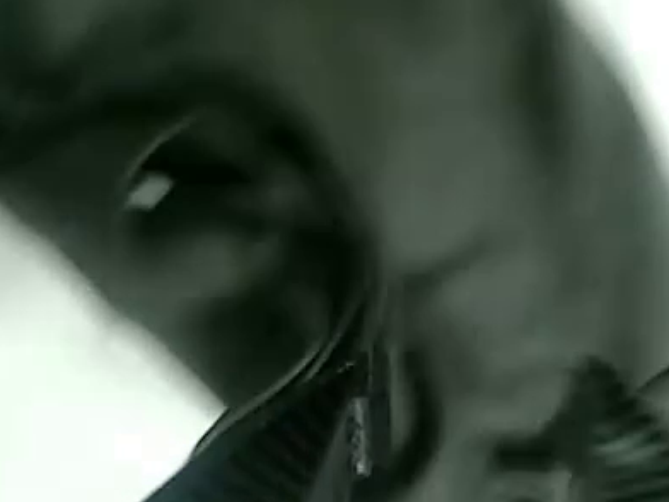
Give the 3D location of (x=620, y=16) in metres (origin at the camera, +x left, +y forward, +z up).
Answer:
(-0.059, 0.155, 0.049)

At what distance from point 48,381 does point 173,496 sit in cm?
10.6

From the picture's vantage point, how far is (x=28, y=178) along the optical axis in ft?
0.546

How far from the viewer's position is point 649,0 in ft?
0.505

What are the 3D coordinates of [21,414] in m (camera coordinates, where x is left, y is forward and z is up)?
(0.074, 0.194, -0.039)

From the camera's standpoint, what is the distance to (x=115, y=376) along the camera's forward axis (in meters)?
0.190

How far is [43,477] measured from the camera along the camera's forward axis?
20.0 centimetres

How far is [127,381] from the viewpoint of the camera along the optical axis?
190mm

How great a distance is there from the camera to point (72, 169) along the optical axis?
16.5 centimetres

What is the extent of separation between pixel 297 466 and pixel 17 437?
0.119 m

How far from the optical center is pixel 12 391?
19.3 centimetres

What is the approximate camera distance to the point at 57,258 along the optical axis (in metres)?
0.178

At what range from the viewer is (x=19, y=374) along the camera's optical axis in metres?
0.191

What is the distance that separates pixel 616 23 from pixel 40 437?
16.4 cm

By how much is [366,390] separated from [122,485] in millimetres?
104

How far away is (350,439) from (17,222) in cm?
9.7

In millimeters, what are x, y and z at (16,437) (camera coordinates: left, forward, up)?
(76, 197, -45)

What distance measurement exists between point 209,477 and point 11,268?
0.102 meters
